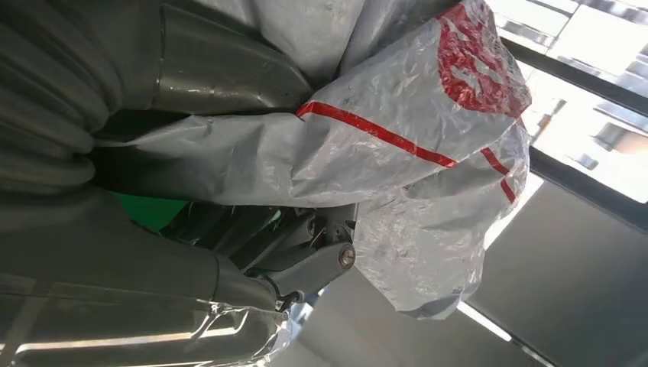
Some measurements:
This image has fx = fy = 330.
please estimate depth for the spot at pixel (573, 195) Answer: roughly 1.77 m
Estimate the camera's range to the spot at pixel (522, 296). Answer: roughly 1.91 m
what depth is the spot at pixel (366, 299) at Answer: roughly 2.10 m
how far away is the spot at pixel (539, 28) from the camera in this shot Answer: roughly 1.87 m
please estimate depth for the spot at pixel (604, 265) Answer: roughly 1.74 m
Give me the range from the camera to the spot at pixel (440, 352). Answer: roughly 1.97 m
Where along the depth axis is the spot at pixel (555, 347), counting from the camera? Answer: roughly 1.87 m
